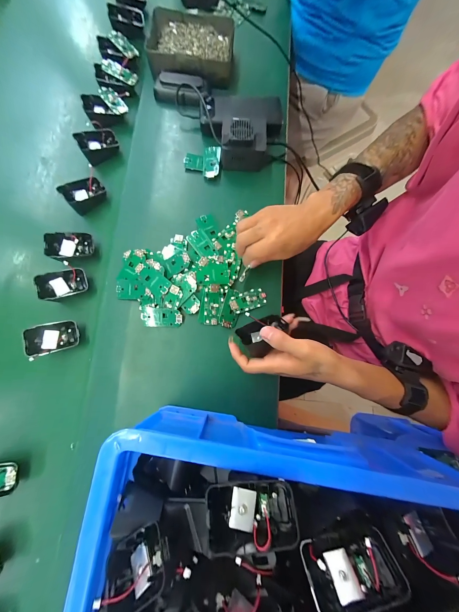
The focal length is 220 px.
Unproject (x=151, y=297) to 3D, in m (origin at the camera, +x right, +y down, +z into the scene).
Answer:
(-0.125, -0.011, 0.356)

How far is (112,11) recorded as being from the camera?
47.3 centimetres

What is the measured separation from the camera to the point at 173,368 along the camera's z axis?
0.362 metres

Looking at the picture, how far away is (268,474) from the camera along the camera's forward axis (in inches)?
7.64

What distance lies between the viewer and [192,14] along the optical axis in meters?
0.455

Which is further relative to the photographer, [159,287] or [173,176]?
[173,176]

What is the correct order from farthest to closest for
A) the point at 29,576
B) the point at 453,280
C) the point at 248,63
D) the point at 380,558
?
the point at 248,63 → the point at 29,576 → the point at 453,280 → the point at 380,558

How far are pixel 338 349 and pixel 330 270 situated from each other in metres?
0.167

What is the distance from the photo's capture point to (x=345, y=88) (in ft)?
1.934

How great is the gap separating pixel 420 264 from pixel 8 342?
2.849 ft

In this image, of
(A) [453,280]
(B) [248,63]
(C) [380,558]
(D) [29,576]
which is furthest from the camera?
(B) [248,63]

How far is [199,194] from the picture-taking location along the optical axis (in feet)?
1.439

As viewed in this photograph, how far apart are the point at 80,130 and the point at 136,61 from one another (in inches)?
8.72

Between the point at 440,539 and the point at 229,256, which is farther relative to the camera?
the point at 229,256

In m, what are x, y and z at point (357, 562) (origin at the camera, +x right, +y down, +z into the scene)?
(0.108, 0.217, 0.182)

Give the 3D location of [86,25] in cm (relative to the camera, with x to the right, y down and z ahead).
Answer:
(-53.4, -104.0, 86.5)

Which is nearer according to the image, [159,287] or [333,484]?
[333,484]

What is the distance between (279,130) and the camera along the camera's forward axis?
446 mm

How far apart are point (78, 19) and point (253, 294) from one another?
1.261 meters

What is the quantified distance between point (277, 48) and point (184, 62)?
0.207 metres

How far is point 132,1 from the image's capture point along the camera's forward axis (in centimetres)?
48.5

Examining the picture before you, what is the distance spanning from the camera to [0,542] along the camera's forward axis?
0.307 m

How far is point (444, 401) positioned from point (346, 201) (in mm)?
313
